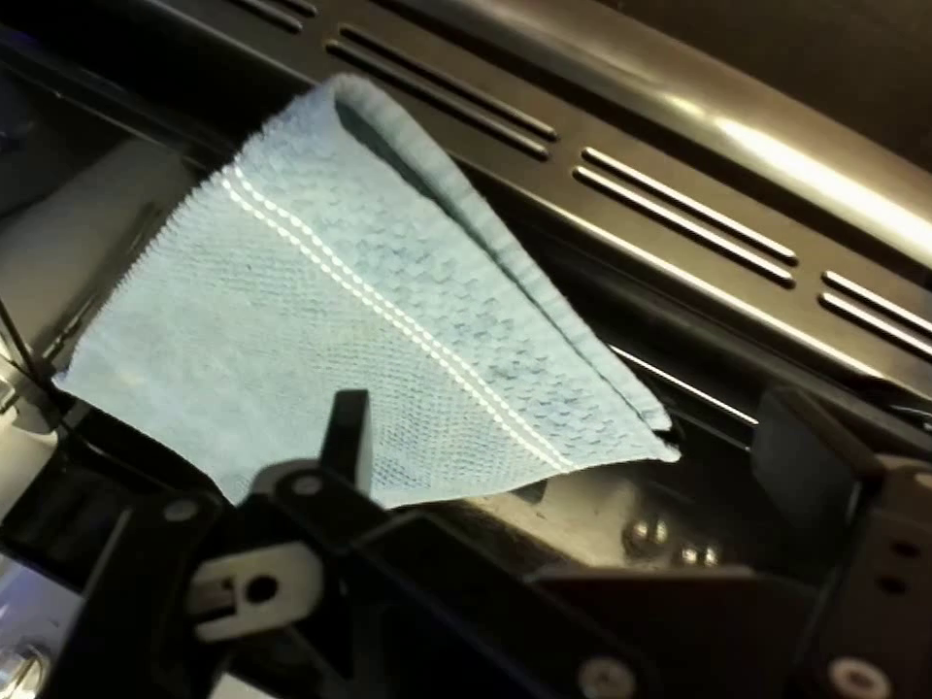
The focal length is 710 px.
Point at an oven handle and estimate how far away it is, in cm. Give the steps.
Pixel: (781, 147)
Opposite edges: (729, 158), (767, 85)
Apparent size = sqrt((767 - 729)**2 + (158 - 85)**2) = 82 px
Physical size ~ 2.8 cm
Distance = focal length * physical size / apparent size = 710 * 2.8 / 82 = 24.2 cm
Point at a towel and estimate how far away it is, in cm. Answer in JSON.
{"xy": [352, 319], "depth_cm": 30.7}
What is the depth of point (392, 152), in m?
0.25
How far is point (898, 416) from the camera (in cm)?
29.3
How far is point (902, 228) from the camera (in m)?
0.25
